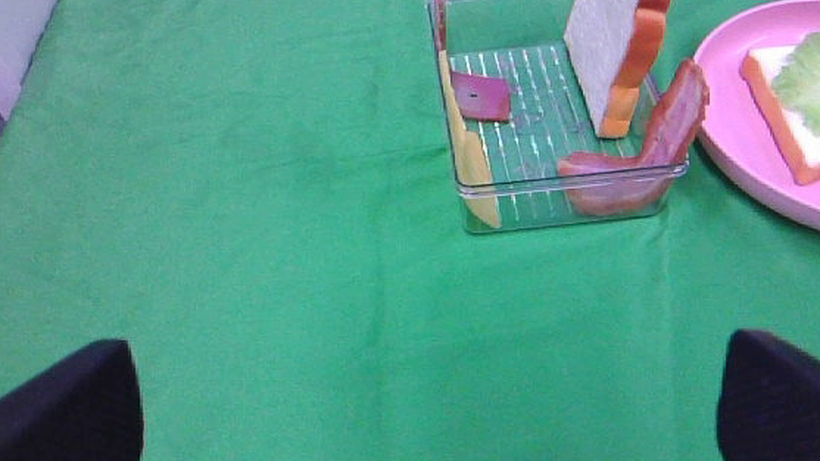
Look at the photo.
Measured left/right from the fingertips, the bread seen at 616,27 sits 12 cm right.
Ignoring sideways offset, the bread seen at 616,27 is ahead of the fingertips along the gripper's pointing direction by 35 cm.
